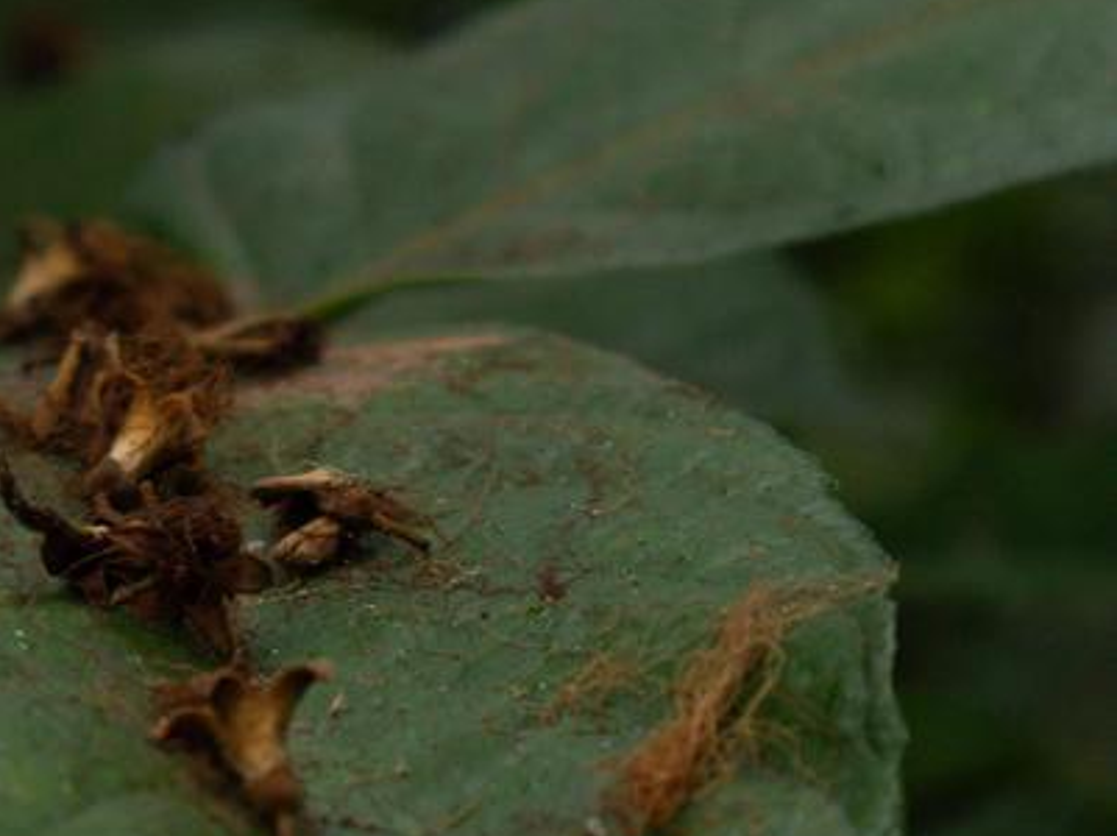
The brown fiber strand at (720, 700) width? -> 0.8 cm
What depth does the camera see the brown fiber strand at (720, 700) at? -> Looks like 31.1 cm.
